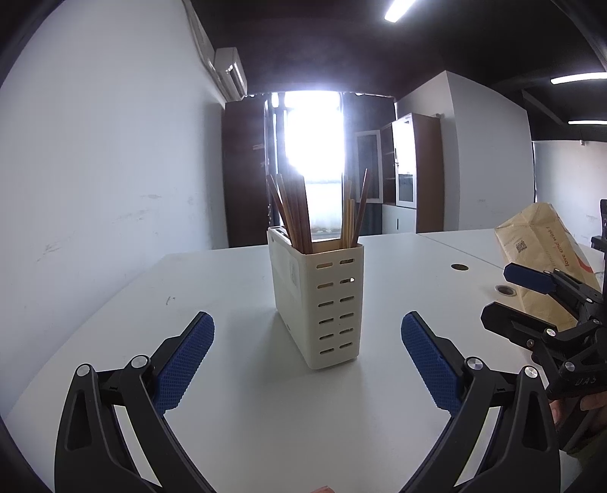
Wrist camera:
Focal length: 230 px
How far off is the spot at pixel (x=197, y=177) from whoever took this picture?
about 142.1 centimeters

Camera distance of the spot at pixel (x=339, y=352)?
about 27.8 centimeters

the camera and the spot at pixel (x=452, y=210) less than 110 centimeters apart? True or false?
false

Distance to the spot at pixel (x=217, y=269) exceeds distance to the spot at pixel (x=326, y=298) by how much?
about 46.5 centimeters

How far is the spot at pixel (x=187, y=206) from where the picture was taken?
about 127.4 centimeters

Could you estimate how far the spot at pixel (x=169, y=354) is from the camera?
about 7.2 centimeters

